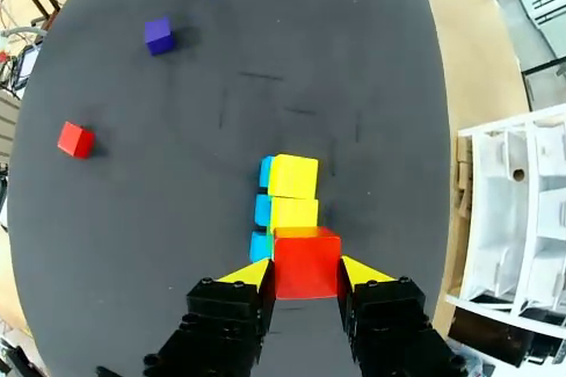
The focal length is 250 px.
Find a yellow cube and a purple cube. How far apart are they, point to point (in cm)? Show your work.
Yellow cube: pixel (292, 176), depth ≈ 17.6 cm
Purple cube: pixel (159, 35), depth ≈ 19.5 cm
Gap in the image plane ≈ 21.4 cm
Depth gap = 19.5 - 17.6 = 1.9 cm
Distance = sqrt(gap in the image plane^2 + depth gap^2) = sqrt(21.4^2 + 1.9^2) = 21.5 cm
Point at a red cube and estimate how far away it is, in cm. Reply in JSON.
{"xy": [305, 252], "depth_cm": 10.5}
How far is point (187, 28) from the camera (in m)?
0.233
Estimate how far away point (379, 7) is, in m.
0.338
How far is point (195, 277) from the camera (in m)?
0.221
